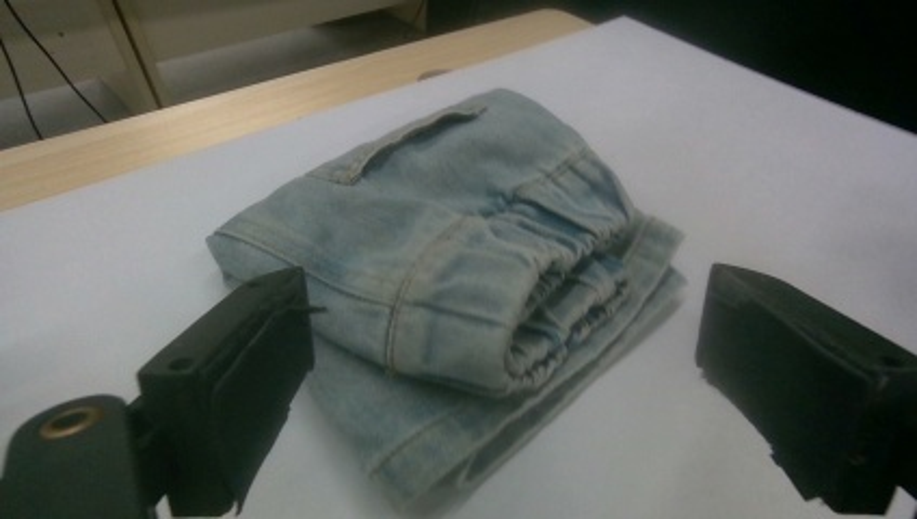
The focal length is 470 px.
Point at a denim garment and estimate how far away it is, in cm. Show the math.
Pixel: (476, 204)
Opposite edges: (320, 334), (614, 177)
Span in the image = sqrt((614 - 320)^2 + (334 - 177)^2) = 333 px
True span: about 15.5 cm
Depth = focal length * true span / span in the image = 470 * 15.5 / 333 = 21.9 cm
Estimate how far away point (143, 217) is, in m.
0.255
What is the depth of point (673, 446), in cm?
19.5
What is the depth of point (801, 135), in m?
0.380
